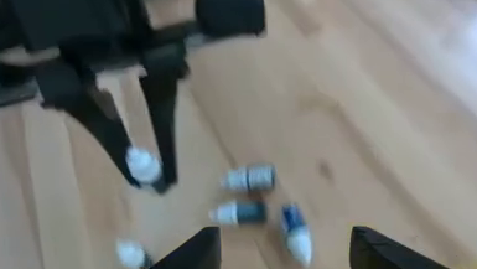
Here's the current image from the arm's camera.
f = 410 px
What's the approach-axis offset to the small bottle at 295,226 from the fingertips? 187 millimetres
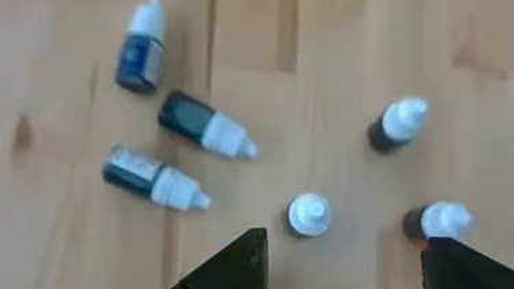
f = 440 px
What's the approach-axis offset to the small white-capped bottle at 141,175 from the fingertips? 84 millimetres
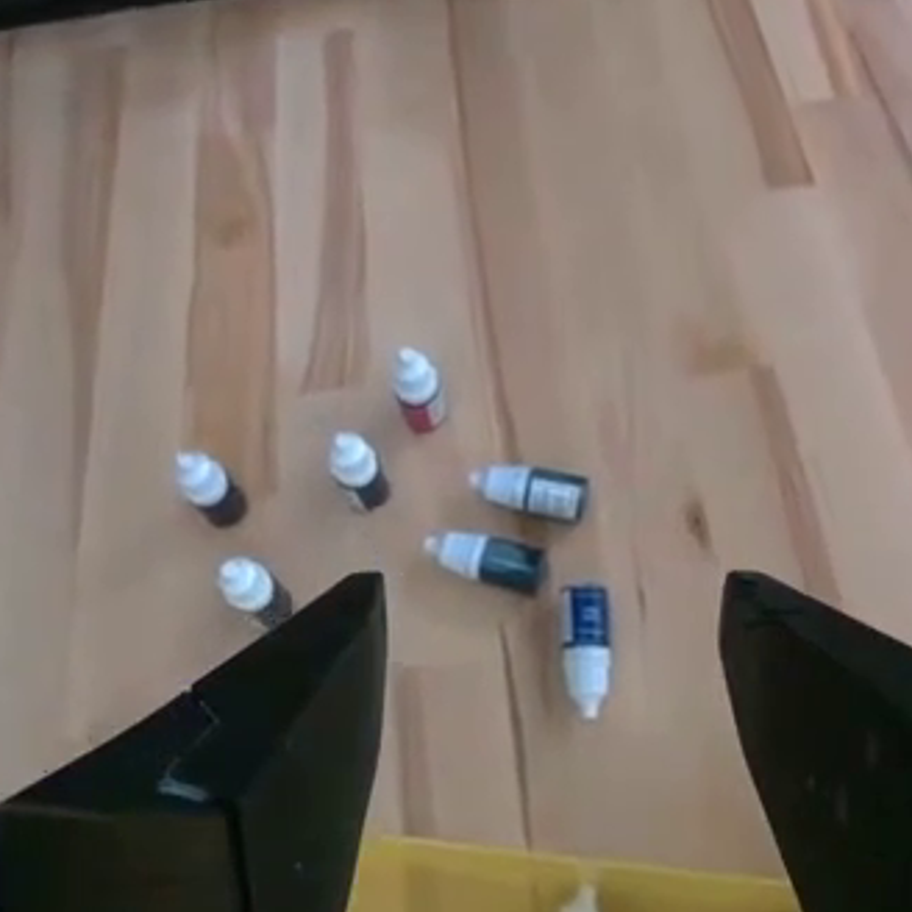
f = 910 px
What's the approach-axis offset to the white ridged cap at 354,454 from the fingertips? 234 millimetres
